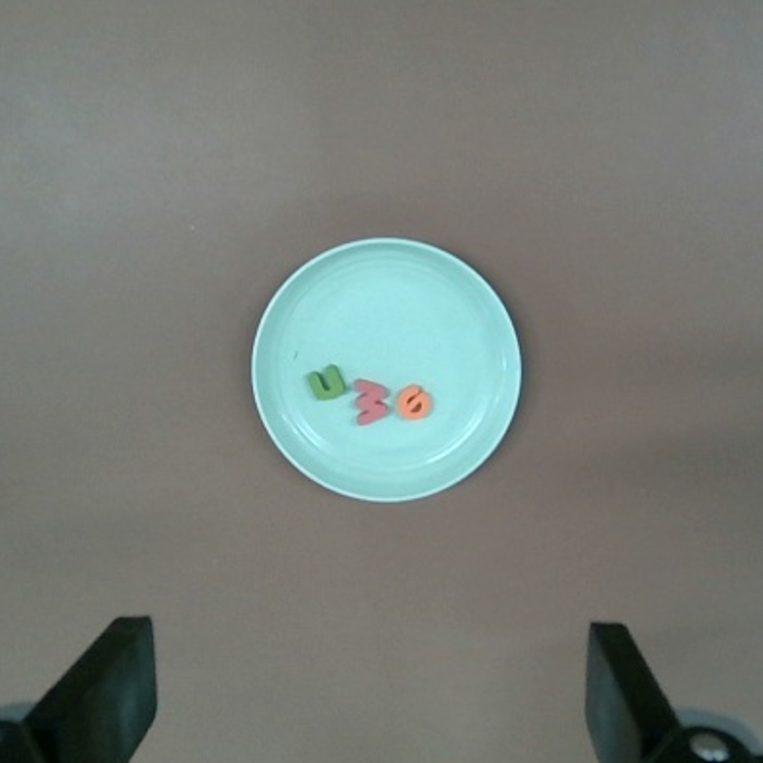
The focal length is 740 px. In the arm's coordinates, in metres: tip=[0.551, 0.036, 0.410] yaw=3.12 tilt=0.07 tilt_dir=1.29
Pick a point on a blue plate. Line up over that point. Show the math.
Blue plate: at (393, 313)
Going straight down, the gripper lands at: (415, 352)
Error right in the image ≈ -0.016 m
Error up in the image ≈ 0.030 m
Image right, in the arm's axes = (cos(yaw), sin(yaw)) = (cos(3.12), sin(3.12)) = (-1.000, 0.022)
Image up, in the arm's axes = (-sin(yaw), cos(yaw)) = (-0.022, -1.000)
Move = error right × image right + error up × image up = -0.016 × (-1.000, 0.022) + 0.030 × (-0.022, -1.000) = (0.015, -0.030) m
New position = tip + move = (0.551, 0.036) + (0.015, -0.030) = (0.566, 0.006) m
Distance to move = √(0.015² + (-0.030)²) = 0.034 m
Lined up already (within 0.02 m)? 0.034 ≥ 0.02, so no
